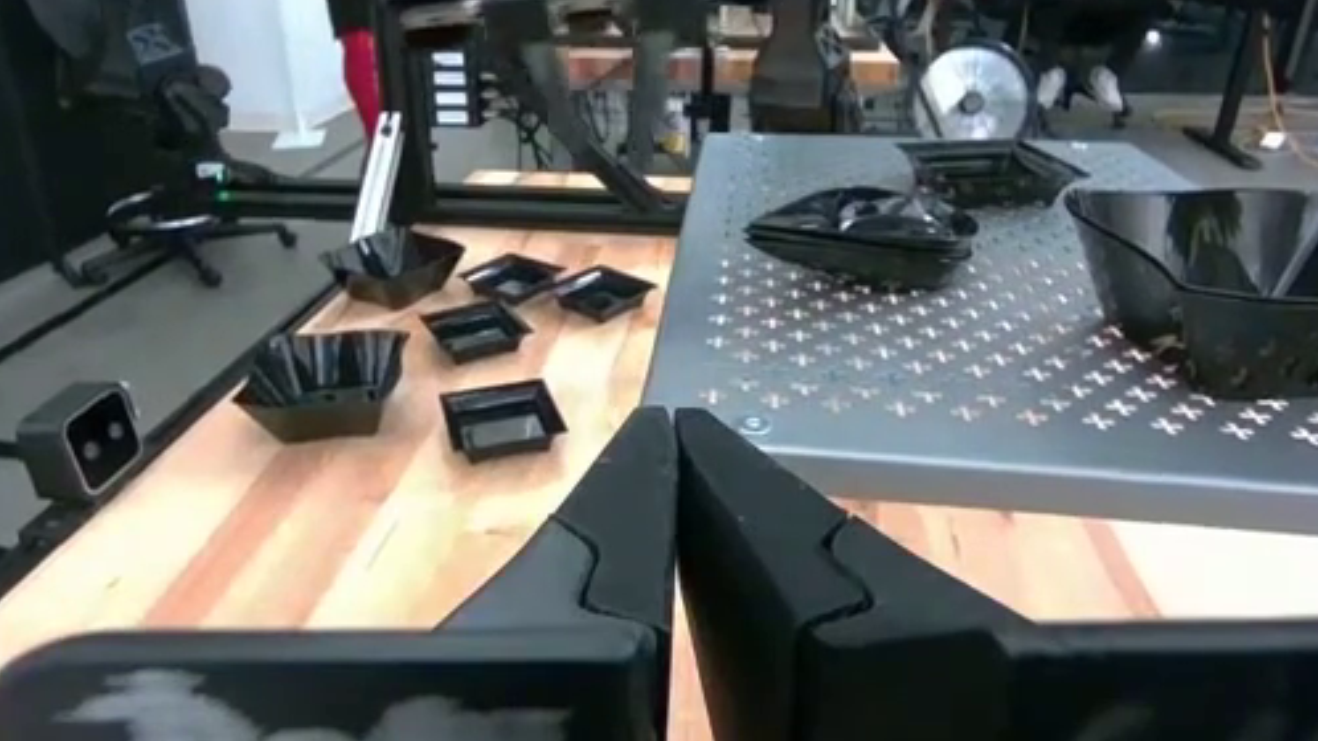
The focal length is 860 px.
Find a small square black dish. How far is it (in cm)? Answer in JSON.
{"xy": [501, 416], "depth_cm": 48.1}
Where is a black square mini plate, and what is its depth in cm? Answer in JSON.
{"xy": [480, 329], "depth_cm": 58.5}
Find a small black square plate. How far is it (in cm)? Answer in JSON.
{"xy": [514, 276], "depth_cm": 67.4}
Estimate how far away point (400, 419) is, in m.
0.502
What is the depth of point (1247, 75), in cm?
371.1
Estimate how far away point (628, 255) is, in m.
0.730
